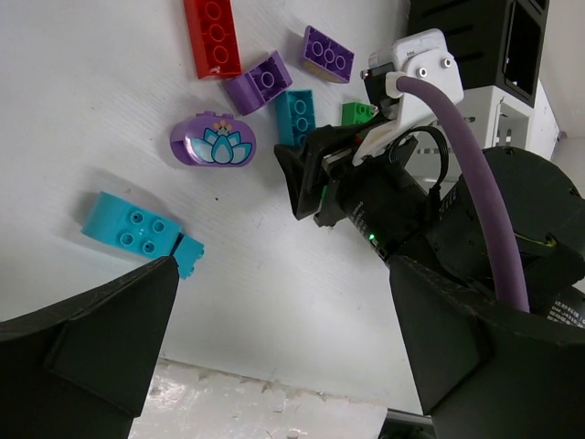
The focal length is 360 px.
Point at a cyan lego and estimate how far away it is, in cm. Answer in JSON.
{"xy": [295, 109], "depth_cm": 33.2}
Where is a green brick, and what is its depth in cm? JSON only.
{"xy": [356, 113], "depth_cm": 38.9}
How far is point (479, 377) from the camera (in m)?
0.078
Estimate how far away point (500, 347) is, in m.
0.070
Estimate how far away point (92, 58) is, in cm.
24.9
